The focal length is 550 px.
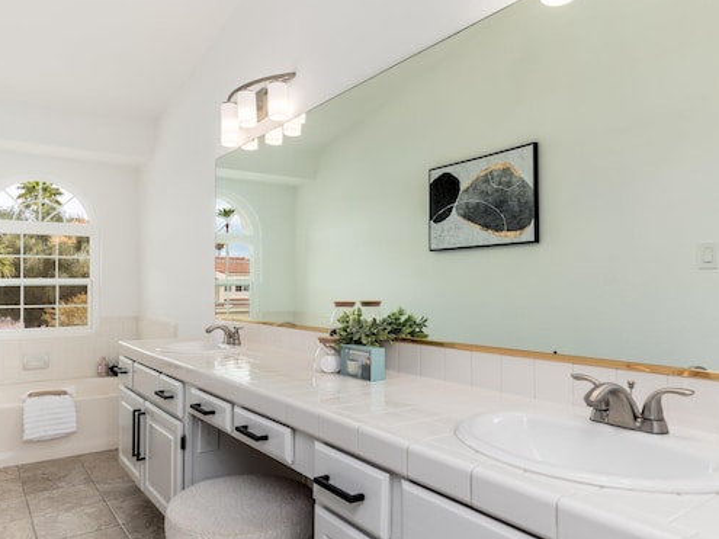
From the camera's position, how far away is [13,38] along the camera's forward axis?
327 centimetres

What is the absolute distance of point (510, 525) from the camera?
888 mm

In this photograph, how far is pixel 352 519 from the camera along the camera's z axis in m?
1.24

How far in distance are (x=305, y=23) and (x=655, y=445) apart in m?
2.26

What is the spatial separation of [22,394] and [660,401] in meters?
4.34

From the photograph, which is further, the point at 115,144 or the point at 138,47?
the point at 115,144

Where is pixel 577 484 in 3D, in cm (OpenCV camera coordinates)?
(34, 34, 86)

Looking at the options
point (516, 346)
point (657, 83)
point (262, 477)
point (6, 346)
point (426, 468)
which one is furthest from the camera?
point (6, 346)

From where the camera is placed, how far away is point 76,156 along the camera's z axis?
4.50m

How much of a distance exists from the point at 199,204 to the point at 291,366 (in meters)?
1.87

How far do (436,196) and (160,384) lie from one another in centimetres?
147

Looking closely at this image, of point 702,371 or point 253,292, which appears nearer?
point 702,371

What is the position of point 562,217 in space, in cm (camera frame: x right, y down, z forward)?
(55, -14, 149)

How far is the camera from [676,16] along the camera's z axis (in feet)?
4.10

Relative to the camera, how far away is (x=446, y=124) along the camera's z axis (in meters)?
1.85

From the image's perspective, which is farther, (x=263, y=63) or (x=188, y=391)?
(x=263, y=63)

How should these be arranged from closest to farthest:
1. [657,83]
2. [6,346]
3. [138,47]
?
1. [657,83]
2. [138,47]
3. [6,346]

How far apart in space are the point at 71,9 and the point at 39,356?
280cm

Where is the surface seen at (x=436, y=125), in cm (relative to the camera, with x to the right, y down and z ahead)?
(26, -49, 189)

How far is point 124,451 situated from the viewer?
2961mm

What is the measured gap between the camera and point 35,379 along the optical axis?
442 centimetres

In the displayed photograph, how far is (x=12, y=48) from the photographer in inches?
133

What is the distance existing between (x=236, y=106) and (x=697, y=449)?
2.69m
